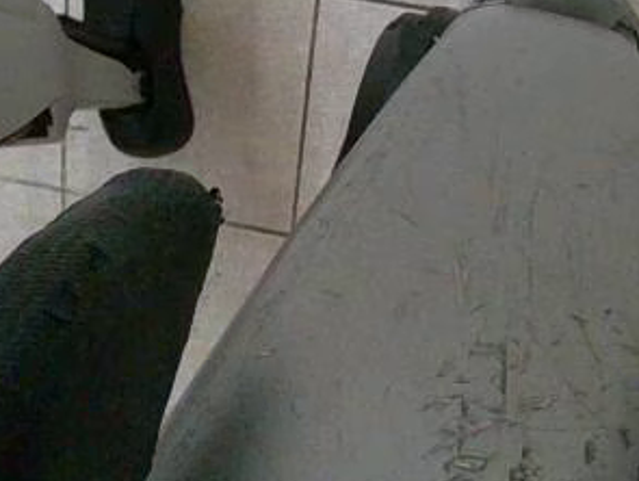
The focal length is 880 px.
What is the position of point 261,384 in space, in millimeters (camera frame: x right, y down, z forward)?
(-7, 18, 115)

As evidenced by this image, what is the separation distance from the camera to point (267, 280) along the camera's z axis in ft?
0.440

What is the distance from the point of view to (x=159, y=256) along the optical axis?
93 millimetres

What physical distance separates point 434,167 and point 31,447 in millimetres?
94

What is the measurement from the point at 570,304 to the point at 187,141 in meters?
0.567

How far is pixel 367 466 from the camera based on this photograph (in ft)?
0.342

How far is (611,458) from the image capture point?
0.107m

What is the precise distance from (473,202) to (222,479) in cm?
6.0

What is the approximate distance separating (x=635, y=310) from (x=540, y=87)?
0.233 feet

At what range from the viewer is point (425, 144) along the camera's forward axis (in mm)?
156

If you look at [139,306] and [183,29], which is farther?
[183,29]

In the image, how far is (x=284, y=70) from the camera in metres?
0.625

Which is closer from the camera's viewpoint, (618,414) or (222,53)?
(618,414)

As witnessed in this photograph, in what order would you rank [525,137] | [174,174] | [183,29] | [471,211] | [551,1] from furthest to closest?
[183,29], [551,1], [525,137], [471,211], [174,174]

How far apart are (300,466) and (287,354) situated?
0.055 ft

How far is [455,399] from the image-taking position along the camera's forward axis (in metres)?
0.111

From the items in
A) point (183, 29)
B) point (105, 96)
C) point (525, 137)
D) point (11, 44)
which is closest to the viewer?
point (525, 137)

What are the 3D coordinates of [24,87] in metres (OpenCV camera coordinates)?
(-0.140, -0.074, 0.437)

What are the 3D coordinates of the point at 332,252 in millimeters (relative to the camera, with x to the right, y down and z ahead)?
(2, 2, 132)

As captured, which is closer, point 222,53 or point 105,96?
point 105,96

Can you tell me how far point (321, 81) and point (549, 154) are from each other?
476mm

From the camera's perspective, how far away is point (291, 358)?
117 millimetres

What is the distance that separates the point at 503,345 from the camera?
11.6 centimetres
